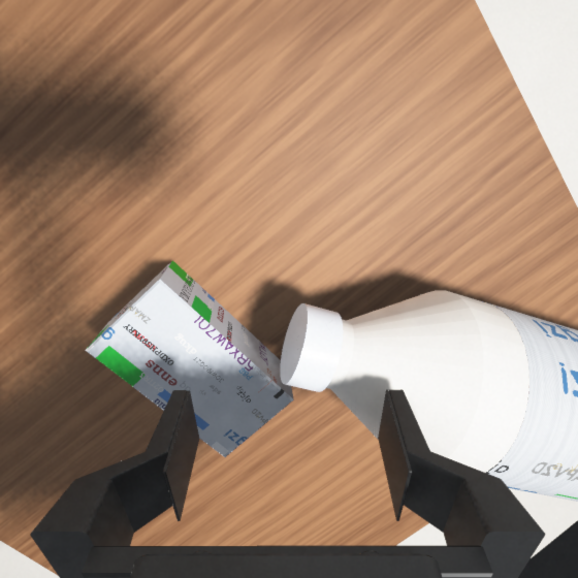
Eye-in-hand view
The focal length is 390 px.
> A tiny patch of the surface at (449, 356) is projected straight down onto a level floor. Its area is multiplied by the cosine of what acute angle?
49 degrees.
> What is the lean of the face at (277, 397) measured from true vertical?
90 degrees.
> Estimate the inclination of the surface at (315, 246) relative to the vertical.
90 degrees.
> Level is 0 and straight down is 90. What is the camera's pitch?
70 degrees.
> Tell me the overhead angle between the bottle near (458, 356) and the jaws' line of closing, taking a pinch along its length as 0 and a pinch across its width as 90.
19 degrees.
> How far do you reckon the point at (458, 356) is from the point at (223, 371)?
84 mm.
